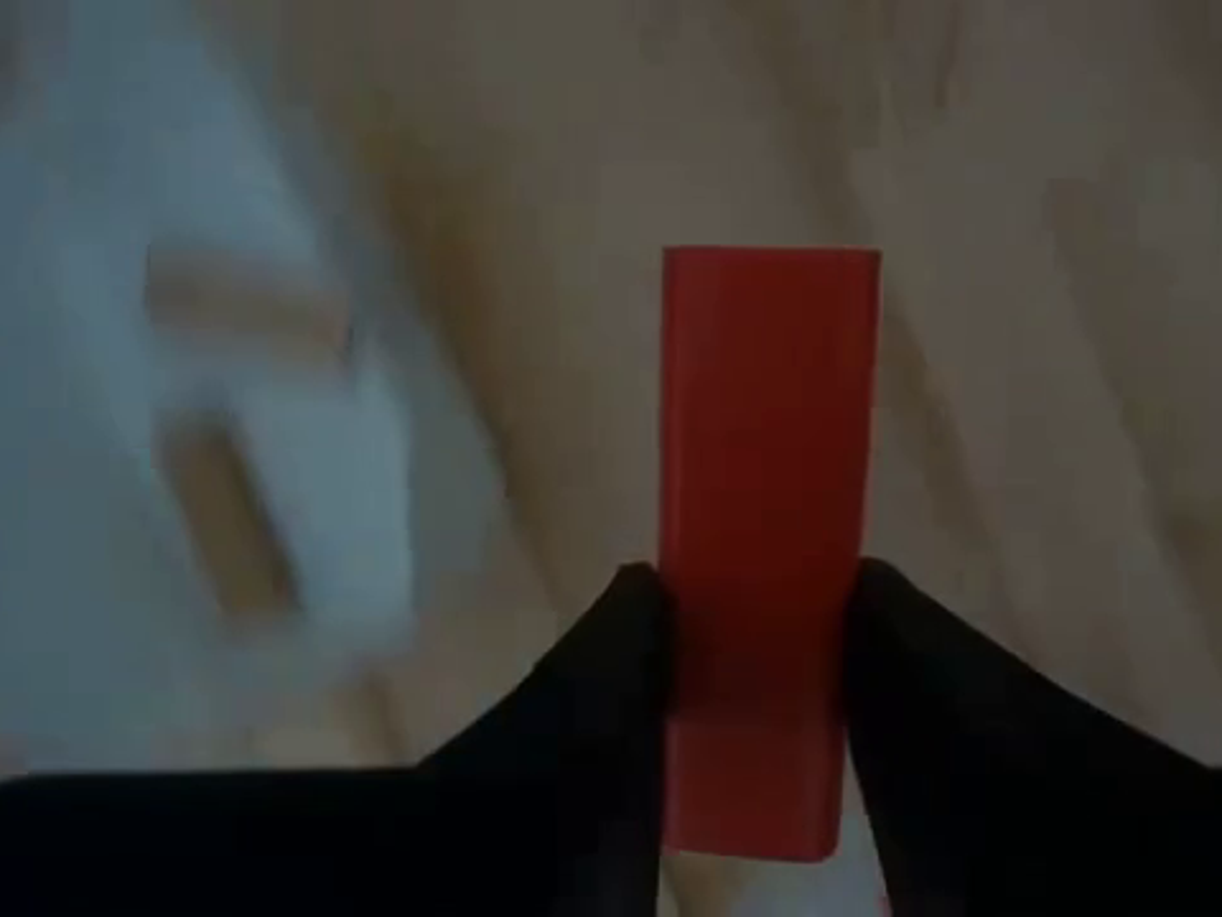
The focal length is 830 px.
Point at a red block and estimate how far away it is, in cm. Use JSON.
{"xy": [767, 306], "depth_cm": 8.9}
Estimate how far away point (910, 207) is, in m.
0.248
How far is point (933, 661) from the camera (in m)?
0.077
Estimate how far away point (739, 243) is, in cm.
25.8
